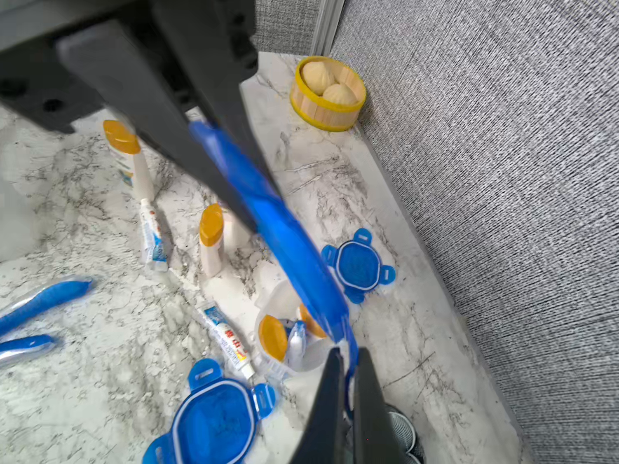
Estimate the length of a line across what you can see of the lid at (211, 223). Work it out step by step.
Real span ≈ 4.3 cm
Endpoints: (211, 204), (211, 245)
Span in the image = 245 - 204 = 41 px
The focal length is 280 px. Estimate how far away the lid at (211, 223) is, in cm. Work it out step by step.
Distance from the camera = focal length * real span / span in the image = 280 * 4.3 / 41 = 29.4 cm
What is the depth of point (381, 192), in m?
0.581
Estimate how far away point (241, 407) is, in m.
0.321
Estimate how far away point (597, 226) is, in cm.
31.6
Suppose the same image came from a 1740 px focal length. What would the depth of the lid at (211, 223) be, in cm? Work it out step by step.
Distance from the camera = focal length * real span / span in the image = 1740 * 4.3 / 41 = 182.5 cm
